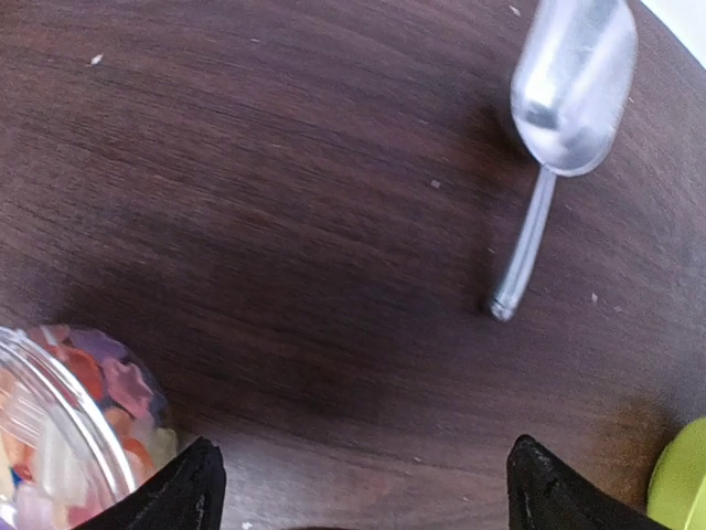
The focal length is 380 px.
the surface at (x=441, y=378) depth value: 14.4 cm
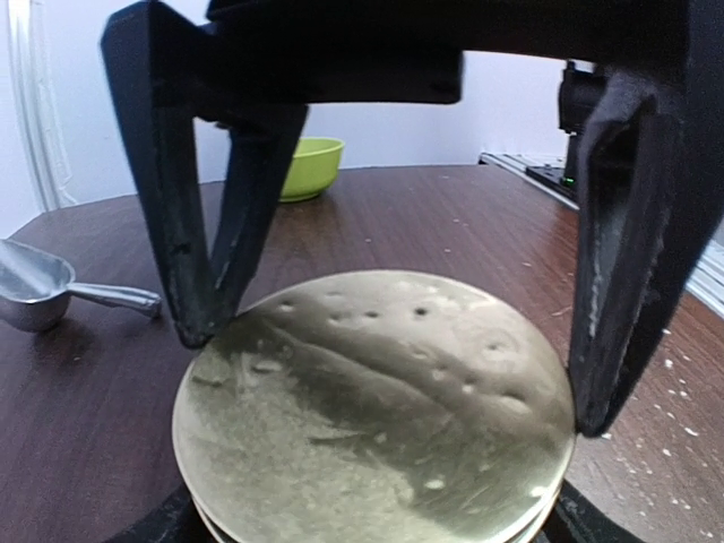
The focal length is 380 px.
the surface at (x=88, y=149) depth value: 46.0 cm
